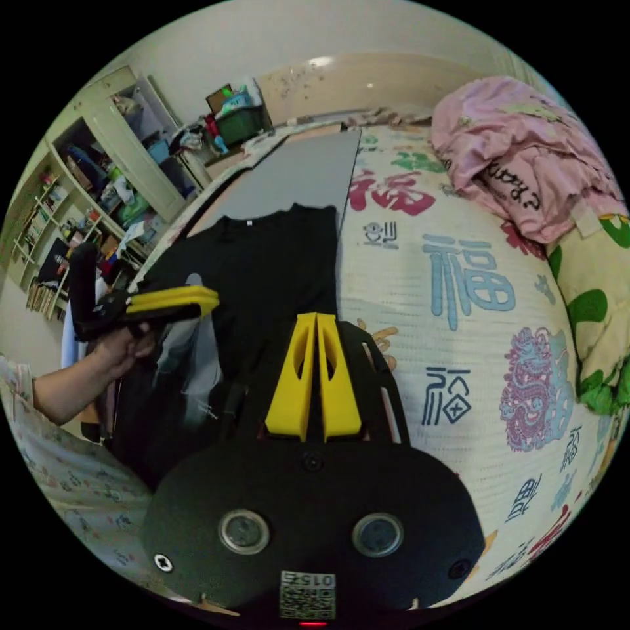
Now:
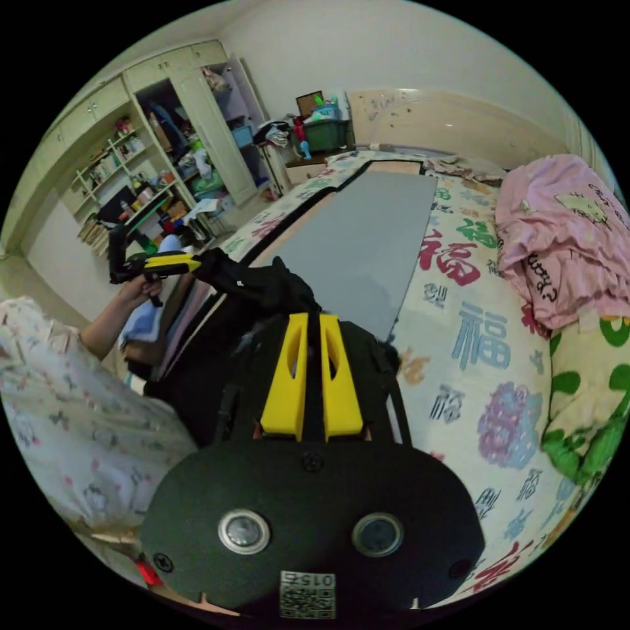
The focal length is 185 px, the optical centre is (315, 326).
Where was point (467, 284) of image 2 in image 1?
[421, 212]
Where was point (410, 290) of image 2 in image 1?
[344, 237]
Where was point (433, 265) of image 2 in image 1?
[369, 202]
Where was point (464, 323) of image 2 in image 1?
[435, 259]
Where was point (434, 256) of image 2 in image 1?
[368, 192]
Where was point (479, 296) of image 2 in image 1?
[442, 223]
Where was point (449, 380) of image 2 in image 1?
[440, 349]
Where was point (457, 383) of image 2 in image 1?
[453, 350]
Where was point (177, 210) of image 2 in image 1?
[109, 246]
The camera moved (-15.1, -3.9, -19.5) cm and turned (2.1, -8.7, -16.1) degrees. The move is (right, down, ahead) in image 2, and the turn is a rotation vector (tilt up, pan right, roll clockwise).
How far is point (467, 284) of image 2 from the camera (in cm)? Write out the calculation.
Match in image 1: (421, 212)
Lens distortion: too large to triangulate
Depth ~ 56.2 cm
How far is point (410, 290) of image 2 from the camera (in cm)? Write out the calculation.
Match in image 1: (344, 237)
Lens distortion: too large to triangulate
Depth ~ 61.8 cm
